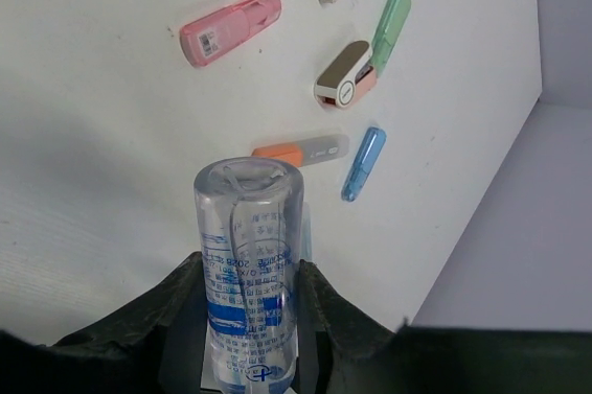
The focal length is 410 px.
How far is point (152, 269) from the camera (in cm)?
31.8
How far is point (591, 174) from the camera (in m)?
0.727
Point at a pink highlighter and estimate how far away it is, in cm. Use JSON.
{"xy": [229, 28], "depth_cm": 27.5}
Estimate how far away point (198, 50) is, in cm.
26.6
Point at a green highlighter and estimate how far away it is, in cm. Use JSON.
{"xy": [392, 24], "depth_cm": 39.2}
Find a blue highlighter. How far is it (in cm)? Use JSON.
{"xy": [364, 163], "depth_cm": 44.3}
